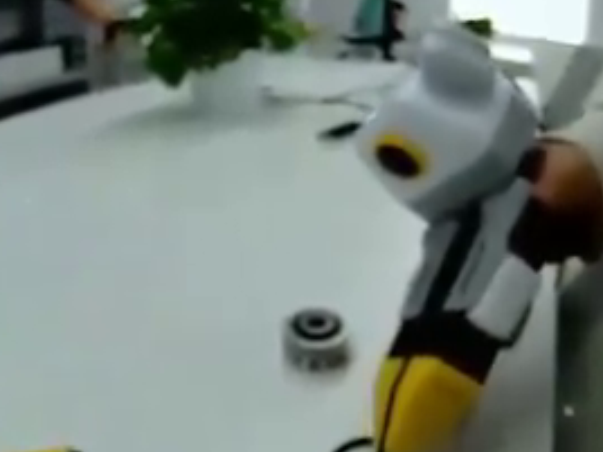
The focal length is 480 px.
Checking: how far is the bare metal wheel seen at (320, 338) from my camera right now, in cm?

27.9 centimetres

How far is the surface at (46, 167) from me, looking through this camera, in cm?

64.5 centimetres

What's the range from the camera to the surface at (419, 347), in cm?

20.2 centimetres

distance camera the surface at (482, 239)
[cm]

21.3 centimetres

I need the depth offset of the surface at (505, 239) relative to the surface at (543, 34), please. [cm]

-425.8 centimetres

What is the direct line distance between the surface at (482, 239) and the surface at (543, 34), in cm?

538.1 centimetres

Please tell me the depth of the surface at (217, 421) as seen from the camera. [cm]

23.9 centimetres

